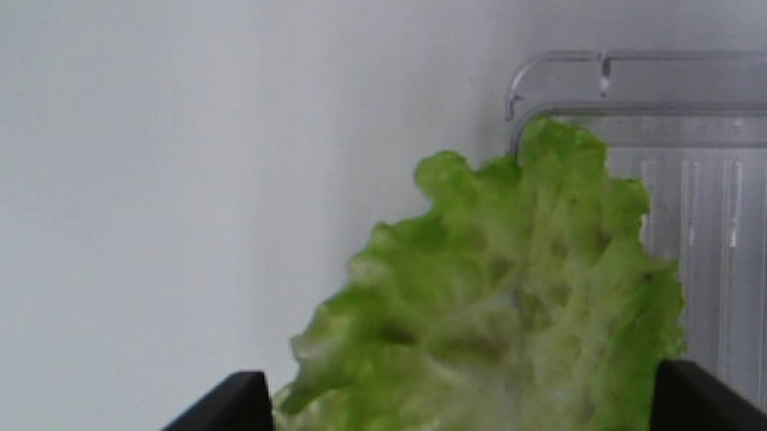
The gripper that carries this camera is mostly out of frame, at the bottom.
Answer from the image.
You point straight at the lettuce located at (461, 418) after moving 0 cm to the right and 1 cm down.
